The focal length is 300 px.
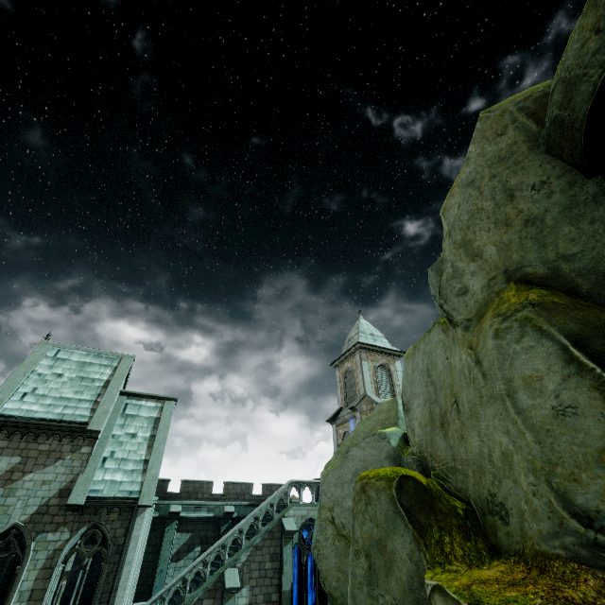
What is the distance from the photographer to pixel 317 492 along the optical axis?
22.8 metres

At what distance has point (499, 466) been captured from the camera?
120 inches

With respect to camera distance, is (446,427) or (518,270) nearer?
(518,270)

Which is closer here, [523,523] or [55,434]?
[523,523]

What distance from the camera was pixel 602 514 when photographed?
201cm

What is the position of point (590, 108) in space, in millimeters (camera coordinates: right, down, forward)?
(2652, -1790, 2787)

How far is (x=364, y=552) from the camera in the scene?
3.65 m

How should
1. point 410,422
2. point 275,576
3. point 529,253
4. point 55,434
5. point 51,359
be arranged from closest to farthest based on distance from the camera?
1. point 529,253
2. point 410,422
3. point 55,434
4. point 275,576
5. point 51,359

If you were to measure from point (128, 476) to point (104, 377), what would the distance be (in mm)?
6360

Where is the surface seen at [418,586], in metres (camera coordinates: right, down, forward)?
(1.14, 2.80, 2.98)

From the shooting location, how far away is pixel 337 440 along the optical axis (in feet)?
91.7

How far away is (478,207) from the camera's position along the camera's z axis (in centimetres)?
446

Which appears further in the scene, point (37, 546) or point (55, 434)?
point (55, 434)

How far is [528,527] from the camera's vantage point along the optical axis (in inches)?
101

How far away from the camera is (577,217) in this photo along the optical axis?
3246mm

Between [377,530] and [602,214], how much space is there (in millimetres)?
4213

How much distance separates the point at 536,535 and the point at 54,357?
24.2 m

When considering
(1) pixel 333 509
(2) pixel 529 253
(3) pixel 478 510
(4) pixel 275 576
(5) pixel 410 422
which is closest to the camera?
(3) pixel 478 510

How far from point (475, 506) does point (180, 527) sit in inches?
829

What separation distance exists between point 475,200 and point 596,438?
3.46 metres

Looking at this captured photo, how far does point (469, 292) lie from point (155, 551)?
22.2 m

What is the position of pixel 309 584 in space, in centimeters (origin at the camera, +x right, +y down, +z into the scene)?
(46, 1826, 1958)

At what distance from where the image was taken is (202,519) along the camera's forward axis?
18953mm
